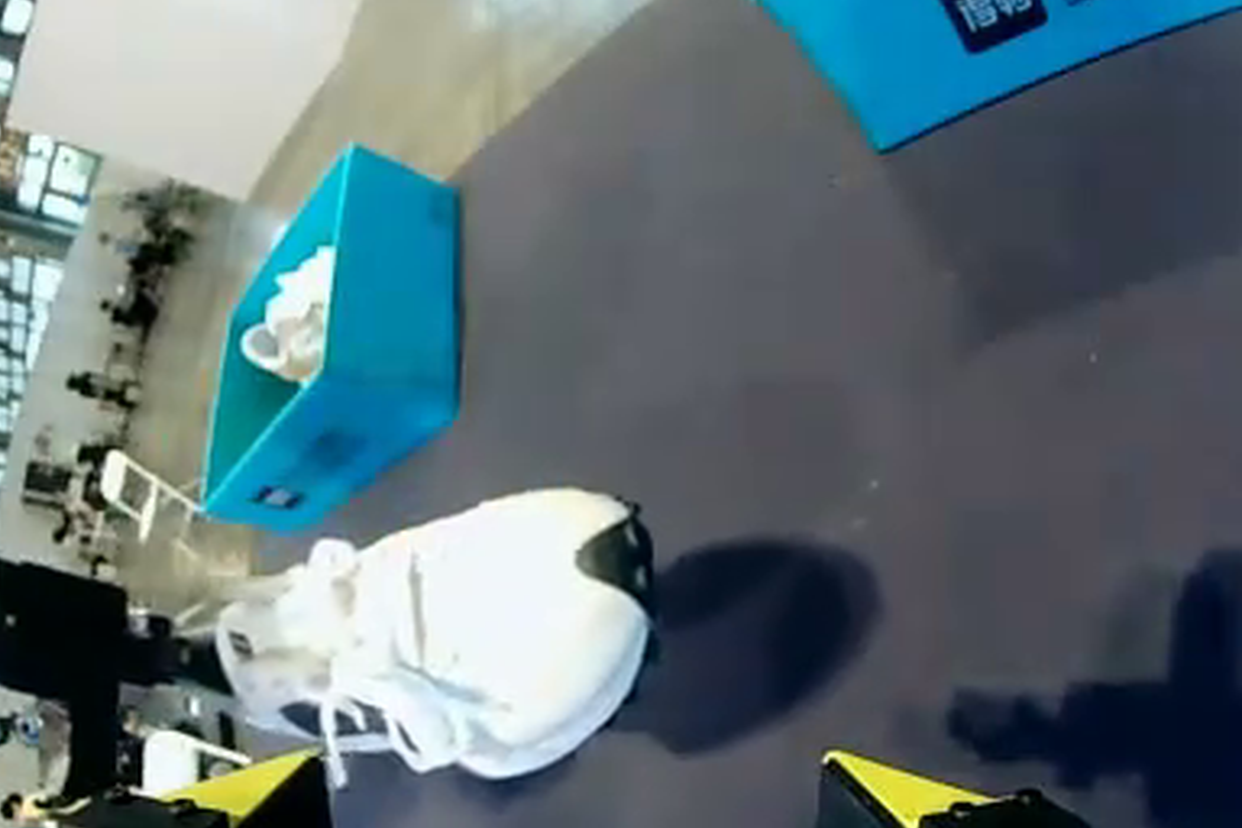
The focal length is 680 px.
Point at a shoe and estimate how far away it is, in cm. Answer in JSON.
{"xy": [483, 635], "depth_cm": 22.7}
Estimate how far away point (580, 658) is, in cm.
21.8
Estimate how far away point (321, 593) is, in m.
0.248
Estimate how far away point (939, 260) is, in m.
0.309
